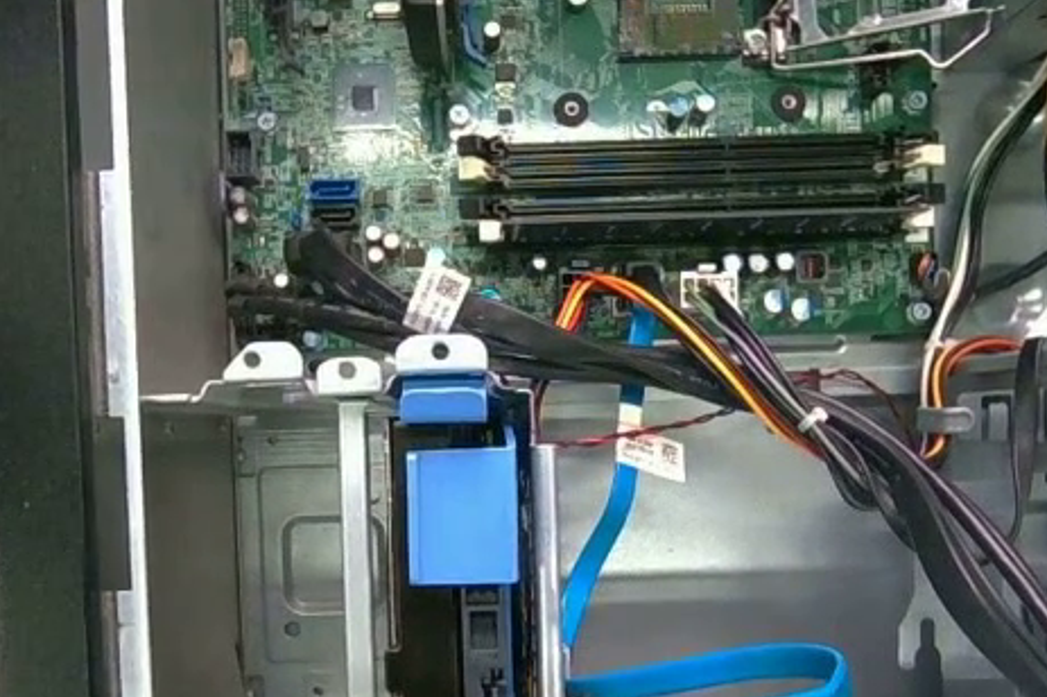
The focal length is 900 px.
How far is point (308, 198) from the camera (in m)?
0.307
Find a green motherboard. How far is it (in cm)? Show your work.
Position in the image: (602, 14)
Opposite edges: (225, 118), (930, 118)
Size in the image = 930 - 225 = 705 px
Physical size: about 24.5 cm
Depth = focal length * physical size / size in the image = 900 * 24.5 / 705 = 31.3 cm
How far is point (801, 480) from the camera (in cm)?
33.2
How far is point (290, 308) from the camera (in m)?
0.266
